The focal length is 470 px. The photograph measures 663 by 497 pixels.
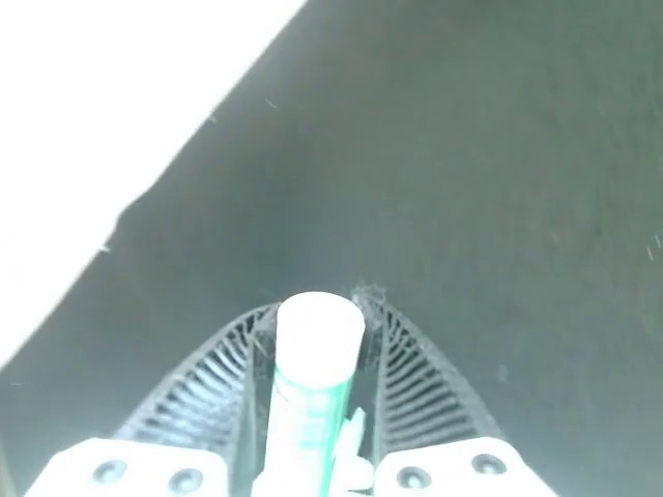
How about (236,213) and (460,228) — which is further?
(236,213)

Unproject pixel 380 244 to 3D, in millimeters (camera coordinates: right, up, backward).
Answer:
(23, 2, -280)

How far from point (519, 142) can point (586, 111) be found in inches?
1.27

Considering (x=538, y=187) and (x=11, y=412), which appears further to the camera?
(x=11, y=412)

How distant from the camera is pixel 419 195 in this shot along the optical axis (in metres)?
0.267

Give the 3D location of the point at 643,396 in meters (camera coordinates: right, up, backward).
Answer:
(0.141, -0.069, -0.220)

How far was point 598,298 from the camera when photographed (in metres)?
0.226

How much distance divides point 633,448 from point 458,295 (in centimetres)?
10.9

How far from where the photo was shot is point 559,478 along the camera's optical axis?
242 millimetres

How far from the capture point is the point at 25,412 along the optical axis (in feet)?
1.801

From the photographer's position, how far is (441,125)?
25.8cm

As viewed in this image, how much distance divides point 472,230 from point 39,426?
21.32 inches

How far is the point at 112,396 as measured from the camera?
44.1 cm

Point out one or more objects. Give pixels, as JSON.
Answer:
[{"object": "green-and-white stick", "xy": [312, 398]}]

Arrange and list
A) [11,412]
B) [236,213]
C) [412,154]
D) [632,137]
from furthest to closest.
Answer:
[11,412] > [236,213] > [412,154] > [632,137]

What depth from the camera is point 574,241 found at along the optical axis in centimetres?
22.9

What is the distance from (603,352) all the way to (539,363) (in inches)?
1.21

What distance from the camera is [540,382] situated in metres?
0.244
